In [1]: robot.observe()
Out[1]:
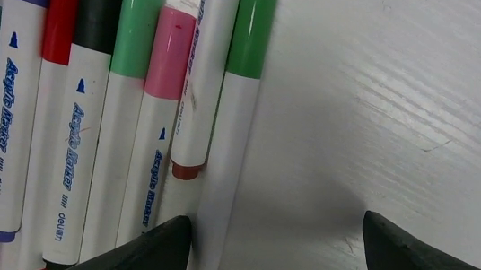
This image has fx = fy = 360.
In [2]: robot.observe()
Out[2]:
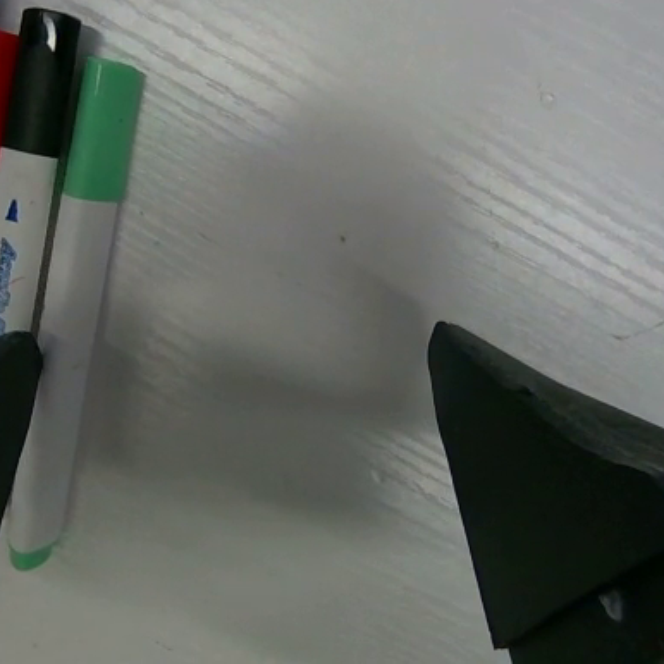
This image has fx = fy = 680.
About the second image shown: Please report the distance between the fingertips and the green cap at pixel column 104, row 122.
2.2 in
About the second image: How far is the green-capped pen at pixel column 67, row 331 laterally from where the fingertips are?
Left by 1.5 in
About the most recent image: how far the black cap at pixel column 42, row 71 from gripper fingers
2.8 in
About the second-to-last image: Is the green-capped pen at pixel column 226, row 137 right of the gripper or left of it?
Left
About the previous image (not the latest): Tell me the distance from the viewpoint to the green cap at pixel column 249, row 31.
5.0 in
